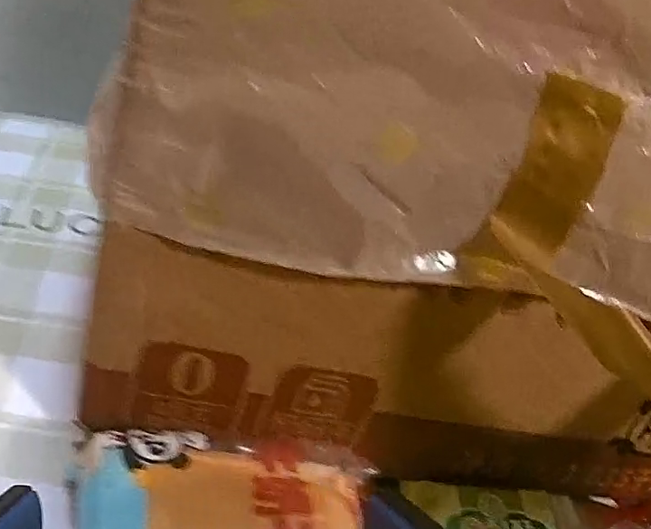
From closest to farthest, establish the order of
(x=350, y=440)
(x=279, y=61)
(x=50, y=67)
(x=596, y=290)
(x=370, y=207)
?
(x=279, y=61) < (x=370, y=207) < (x=596, y=290) < (x=350, y=440) < (x=50, y=67)

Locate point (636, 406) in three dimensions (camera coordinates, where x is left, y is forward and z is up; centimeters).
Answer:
(-12.8, 24.8, -5.3)

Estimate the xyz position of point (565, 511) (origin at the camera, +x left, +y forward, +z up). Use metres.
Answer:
(-0.104, 0.256, -0.098)

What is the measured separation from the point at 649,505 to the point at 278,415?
0.195 metres

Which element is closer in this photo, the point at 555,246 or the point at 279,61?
the point at 279,61

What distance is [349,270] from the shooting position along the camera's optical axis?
18.8 centimetres

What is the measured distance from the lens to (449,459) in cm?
24.7

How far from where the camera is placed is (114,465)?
6.92 inches

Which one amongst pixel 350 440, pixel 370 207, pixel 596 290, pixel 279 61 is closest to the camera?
pixel 279 61

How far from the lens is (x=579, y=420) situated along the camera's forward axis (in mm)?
247

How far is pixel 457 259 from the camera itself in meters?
0.191

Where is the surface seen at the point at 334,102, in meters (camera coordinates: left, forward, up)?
(-0.003, 0.163, 0.040)

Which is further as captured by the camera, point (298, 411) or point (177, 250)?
point (298, 411)

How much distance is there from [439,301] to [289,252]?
51 mm

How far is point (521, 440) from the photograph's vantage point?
0.810 feet

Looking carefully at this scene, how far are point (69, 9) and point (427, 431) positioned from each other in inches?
47.17

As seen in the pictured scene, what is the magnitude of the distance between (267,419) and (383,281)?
0.065 metres

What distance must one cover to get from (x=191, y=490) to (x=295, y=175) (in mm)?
90

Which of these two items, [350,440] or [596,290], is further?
[350,440]

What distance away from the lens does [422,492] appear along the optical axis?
0.796 feet

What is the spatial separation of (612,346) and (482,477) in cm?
10.1

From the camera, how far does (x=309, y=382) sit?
216 mm

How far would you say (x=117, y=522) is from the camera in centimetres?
16.0
